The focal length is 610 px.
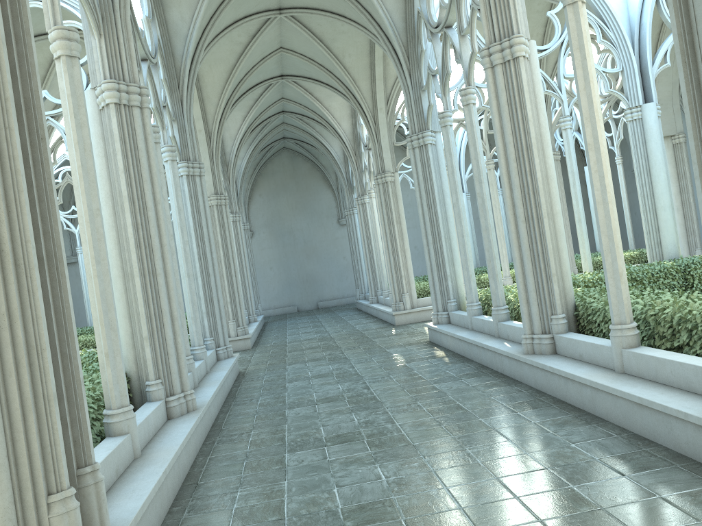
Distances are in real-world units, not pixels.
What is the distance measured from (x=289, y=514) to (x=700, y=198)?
3511 mm

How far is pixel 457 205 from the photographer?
402 inches

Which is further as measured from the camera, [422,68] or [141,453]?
[422,68]

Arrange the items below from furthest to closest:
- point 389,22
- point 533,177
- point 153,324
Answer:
point 389,22, point 533,177, point 153,324

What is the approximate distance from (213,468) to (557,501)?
3.22 meters

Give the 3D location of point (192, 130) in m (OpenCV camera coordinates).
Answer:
(-2.98, -2.50, 11.47)

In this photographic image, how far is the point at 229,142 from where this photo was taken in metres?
20.1

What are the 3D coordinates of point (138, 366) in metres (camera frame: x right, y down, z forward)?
(-2.35, 1.14, 6.70)

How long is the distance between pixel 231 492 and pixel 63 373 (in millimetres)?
2141

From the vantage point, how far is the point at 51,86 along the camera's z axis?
14781 mm

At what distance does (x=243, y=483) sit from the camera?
5186 millimetres

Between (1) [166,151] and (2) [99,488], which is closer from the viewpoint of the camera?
(2) [99,488]

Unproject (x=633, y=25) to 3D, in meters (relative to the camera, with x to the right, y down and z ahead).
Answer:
(5.83, -4.90, 12.53)

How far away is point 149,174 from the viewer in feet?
22.4

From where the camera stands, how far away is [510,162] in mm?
7213

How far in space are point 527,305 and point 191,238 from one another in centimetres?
642

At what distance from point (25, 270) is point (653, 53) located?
709 inches

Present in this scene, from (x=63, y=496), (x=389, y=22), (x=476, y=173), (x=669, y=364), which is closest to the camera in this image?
(x=63, y=496)

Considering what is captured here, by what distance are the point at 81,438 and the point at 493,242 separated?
6735mm

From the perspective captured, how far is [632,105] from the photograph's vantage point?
40.3ft

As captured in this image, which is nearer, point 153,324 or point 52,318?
point 52,318

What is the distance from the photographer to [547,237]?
7.00 m

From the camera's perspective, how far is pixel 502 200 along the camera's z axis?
2553 cm
